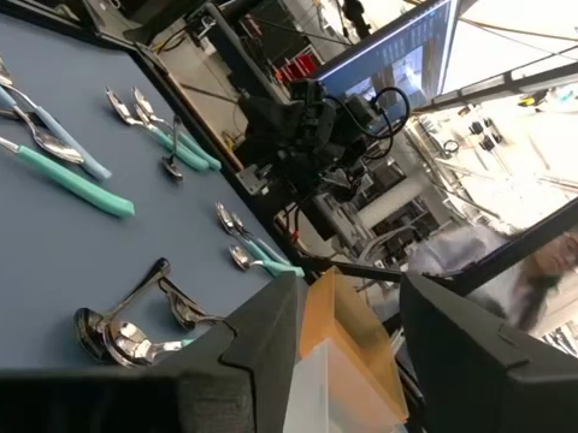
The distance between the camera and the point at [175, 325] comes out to 35.7 cm.
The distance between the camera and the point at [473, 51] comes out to 375.2 cm.
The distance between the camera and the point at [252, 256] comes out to 63.0 cm.
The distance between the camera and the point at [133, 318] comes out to 32.2 cm.
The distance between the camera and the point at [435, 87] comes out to 135.4 cm.
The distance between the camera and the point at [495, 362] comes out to 5.8 cm.
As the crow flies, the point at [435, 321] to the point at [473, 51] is 442.0 cm.
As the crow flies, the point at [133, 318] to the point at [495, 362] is 31.3 cm.
